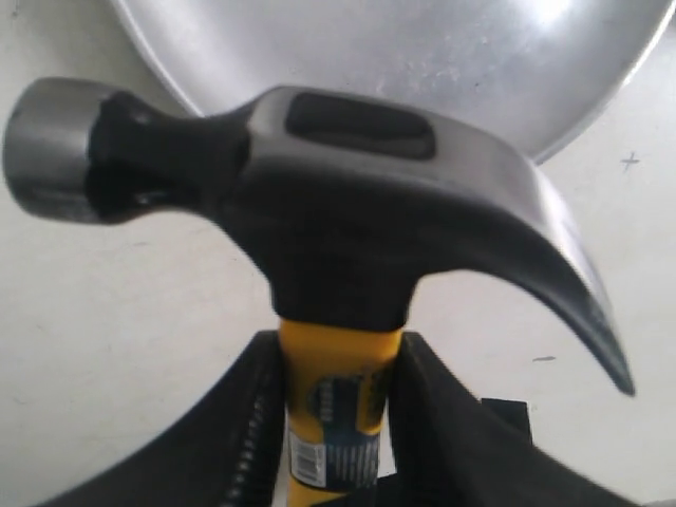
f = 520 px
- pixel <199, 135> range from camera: 7.8 centimeters
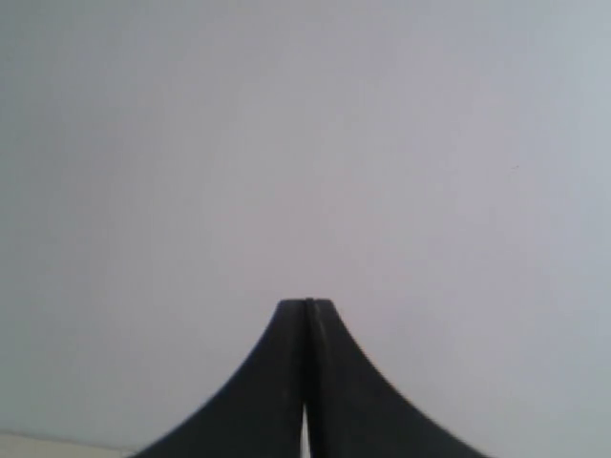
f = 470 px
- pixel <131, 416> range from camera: 64.5 centimeters
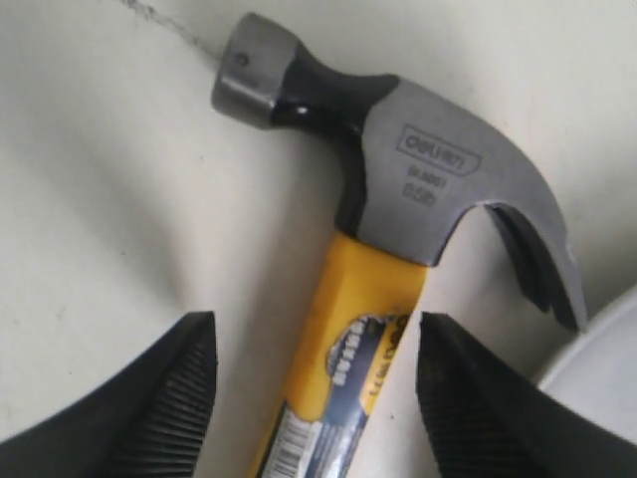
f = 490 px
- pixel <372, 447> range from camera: 14.5 centimeters
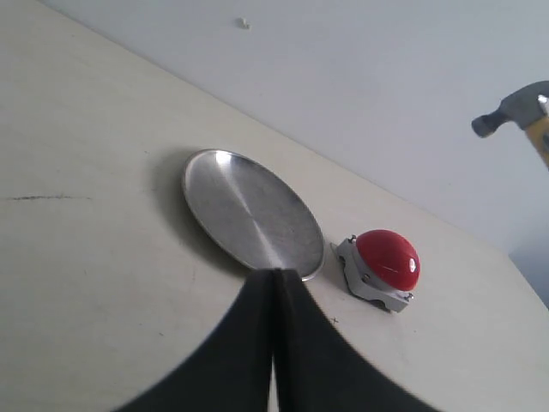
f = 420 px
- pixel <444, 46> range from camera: 67.9 centimeters
